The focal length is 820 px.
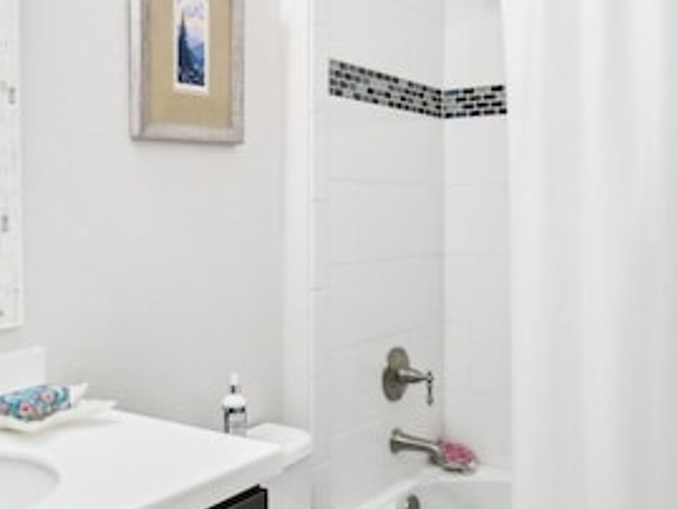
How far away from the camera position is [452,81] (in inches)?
96.6

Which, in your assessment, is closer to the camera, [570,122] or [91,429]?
[91,429]

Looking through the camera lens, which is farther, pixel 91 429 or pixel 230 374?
pixel 230 374

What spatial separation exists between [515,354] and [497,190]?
82 centimetres

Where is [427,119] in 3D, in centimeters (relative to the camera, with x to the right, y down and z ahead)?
(25, -39, 237)

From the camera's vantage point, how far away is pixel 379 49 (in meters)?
2.10

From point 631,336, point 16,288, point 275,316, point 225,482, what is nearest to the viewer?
point 225,482

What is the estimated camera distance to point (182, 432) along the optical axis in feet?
3.60

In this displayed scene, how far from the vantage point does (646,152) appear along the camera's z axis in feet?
5.11

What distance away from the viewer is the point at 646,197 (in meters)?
1.56

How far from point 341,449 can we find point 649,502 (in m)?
0.68

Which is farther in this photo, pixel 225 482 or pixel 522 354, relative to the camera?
pixel 522 354

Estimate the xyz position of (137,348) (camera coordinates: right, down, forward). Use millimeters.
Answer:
(-365, 168, 1449)

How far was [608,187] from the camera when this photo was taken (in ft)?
5.16

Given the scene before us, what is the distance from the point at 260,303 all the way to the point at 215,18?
2.04 feet

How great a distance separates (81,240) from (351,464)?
991mm

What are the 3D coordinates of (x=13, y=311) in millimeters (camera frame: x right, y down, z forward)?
(-489, 85, 1189)

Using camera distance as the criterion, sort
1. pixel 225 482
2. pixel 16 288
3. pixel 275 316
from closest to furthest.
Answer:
1. pixel 225 482
2. pixel 16 288
3. pixel 275 316

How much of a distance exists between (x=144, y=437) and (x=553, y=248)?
91 centimetres

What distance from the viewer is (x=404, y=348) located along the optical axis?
2.26m

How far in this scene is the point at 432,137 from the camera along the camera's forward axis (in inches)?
94.6

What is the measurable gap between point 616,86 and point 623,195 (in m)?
0.21

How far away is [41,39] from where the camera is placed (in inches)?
48.5
